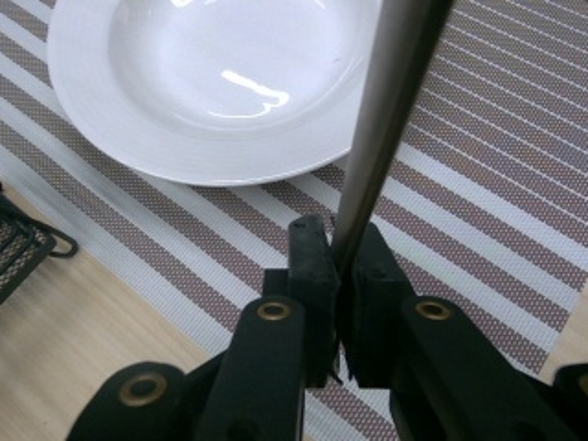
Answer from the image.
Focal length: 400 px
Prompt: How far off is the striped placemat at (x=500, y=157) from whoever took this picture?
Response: 216 mm.

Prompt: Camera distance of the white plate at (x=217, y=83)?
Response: 234 mm.

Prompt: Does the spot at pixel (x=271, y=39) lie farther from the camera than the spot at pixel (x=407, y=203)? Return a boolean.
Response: True

